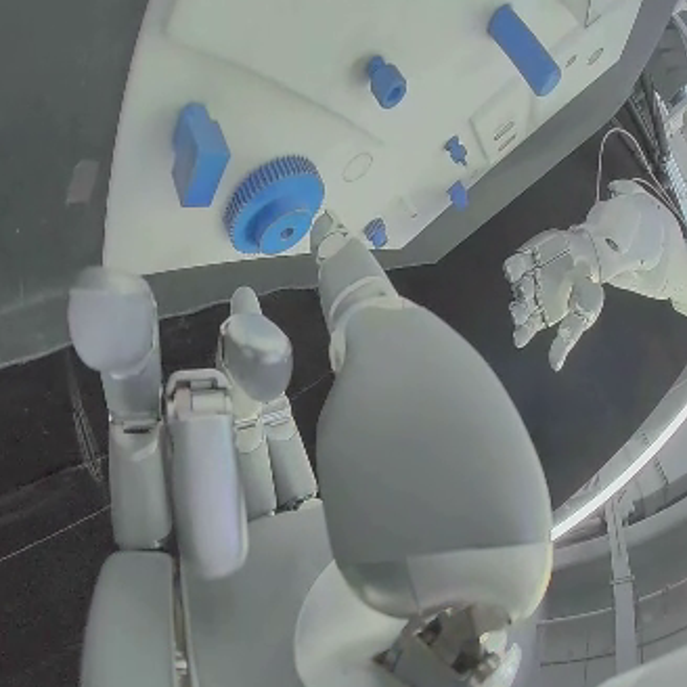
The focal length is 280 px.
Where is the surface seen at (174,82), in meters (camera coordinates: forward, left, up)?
(0.067, 0.054, 0.069)

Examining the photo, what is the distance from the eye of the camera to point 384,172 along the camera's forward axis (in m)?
0.199

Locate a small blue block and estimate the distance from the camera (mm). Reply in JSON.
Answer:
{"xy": [200, 153], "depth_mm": 72}

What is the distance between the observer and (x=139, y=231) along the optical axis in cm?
11.2

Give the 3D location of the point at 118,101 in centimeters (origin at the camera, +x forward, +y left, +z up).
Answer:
(6.3, 7.5, 6.6)

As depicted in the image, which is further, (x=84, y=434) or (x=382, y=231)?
(x=84, y=434)

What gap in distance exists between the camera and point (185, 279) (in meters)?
0.182

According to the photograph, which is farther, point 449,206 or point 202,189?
point 449,206

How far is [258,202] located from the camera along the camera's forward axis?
0.129 meters

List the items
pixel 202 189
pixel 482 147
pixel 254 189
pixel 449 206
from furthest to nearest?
pixel 449 206
pixel 482 147
pixel 254 189
pixel 202 189

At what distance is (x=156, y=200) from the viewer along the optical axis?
0.341 feet

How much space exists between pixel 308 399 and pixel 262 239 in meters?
0.721

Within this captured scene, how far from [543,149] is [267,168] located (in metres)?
0.487

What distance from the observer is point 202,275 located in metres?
0.192

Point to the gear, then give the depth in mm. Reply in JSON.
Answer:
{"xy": [273, 202], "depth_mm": 134}

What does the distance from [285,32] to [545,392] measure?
1.330 metres

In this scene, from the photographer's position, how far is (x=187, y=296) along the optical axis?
0.196m

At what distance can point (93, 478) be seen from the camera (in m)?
0.442

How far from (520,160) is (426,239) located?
0.192 meters
